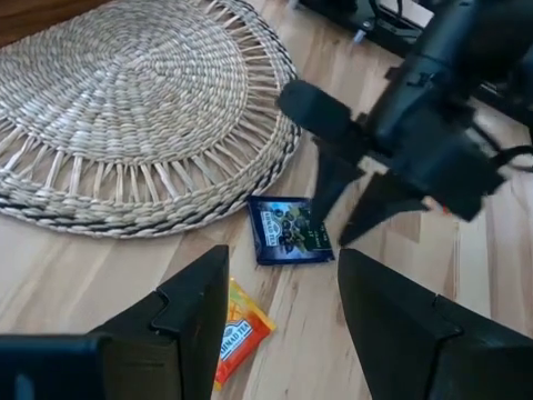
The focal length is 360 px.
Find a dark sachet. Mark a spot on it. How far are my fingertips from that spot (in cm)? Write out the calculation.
Where the fingertips would meet: at (292, 266), depth ≈ 11.0 cm
Dark sachet: at (290, 242), depth ≈ 31.8 cm
Ahead = object depth − fingertip depth = 31.8 − 11.0 = 20.8 cm
Right of the fingertips ≈ 1.8 cm
Down from the fingertips ≈ 1.6 cm
Distance = √(ahead² + right² + down²) = √(20.8² + 1.8² + 1.6²) = 20.9 cm
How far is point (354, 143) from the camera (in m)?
0.261
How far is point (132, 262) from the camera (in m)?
0.270
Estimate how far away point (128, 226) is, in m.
0.279
